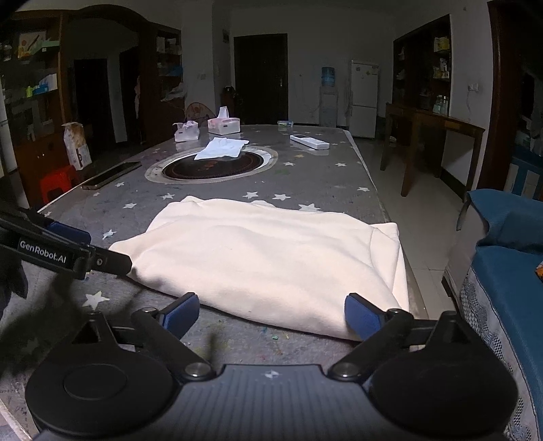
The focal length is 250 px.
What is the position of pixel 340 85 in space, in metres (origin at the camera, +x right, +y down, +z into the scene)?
(1.284, -2.794, 3.979)

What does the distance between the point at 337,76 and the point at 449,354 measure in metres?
5.007

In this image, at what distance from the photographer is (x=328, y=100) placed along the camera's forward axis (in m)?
4.166

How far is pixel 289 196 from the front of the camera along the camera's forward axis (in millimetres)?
377

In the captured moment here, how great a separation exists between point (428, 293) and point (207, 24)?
4673 mm

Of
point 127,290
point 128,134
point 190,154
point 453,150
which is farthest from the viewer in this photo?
point 128,134

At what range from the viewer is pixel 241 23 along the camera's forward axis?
3.559 meters

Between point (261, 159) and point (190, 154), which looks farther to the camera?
point (190, 154)

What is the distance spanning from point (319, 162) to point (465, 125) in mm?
2015

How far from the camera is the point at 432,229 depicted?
5.115 ft

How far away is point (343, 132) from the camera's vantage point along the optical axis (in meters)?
0.889

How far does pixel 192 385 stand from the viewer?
4.9 centimetres

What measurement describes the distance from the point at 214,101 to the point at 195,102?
34.4 centimetres

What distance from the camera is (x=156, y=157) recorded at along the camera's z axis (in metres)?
0.638

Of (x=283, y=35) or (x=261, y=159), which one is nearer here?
(x=261, y=159)

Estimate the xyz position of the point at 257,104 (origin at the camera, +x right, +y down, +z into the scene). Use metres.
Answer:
(-0.272, -2.536, 4.436)

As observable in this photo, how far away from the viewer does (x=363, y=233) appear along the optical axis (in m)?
0.243

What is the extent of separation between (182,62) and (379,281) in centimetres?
469.4

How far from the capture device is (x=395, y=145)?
3690mm

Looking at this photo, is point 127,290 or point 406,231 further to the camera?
point 406,231

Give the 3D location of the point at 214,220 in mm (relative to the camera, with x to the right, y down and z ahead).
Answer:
(-62, -16, 272)

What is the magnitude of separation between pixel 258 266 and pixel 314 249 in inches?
2.13

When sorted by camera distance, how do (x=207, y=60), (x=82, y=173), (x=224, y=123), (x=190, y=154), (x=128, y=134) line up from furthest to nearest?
(x=128, y=134), (x=207, y=60), (x=82, y=173), (x=224, y=123), (x=190, y=154)
